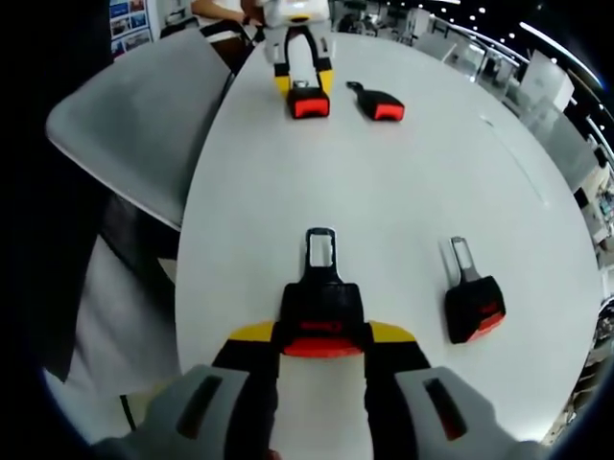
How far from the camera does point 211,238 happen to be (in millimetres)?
158

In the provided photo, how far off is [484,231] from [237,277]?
247 mm

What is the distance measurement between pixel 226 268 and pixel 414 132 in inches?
11.19

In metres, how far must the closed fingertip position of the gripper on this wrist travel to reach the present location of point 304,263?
0.048

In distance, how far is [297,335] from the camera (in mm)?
104

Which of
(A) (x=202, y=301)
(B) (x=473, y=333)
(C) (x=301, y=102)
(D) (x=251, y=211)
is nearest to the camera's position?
(B) (x=473, y=333)

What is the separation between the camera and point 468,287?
11.7cm

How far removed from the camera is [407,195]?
0.181m

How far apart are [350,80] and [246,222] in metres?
0.367

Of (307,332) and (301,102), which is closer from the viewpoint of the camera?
(307,332)

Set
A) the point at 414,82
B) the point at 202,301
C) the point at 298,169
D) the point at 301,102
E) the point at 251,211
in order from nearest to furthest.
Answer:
the point at 202,301, the point at 251,211, the point at 298,169, the point at 301,102, the point at 414,82

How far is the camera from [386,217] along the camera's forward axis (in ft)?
0.553

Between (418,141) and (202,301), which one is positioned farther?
(418,141)

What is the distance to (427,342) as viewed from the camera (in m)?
0.119

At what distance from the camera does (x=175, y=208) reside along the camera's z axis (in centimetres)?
17.4

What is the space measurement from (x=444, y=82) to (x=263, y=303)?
0.796 metres

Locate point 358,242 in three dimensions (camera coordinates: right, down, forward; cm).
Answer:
(3.4, 0.7, 15.7)

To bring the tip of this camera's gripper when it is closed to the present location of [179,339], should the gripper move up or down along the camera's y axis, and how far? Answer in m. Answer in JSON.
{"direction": "down", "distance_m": 0.021}

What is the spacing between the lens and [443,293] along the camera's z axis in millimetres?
136

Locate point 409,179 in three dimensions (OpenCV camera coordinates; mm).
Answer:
(98, -57, 191)

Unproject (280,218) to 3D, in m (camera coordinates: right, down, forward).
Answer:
(-0.028, -0.014, 0.167)

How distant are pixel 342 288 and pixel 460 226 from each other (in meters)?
0.142

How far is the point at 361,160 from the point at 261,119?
0.152 m

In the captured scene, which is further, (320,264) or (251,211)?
(251,211)

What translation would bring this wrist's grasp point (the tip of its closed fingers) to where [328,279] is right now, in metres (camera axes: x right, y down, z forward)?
(0.005, -0.032, 0.008)

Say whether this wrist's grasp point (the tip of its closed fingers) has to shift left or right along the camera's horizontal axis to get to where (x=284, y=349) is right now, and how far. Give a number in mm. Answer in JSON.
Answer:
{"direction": "left", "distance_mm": 21}

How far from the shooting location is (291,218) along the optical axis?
0.547 feet
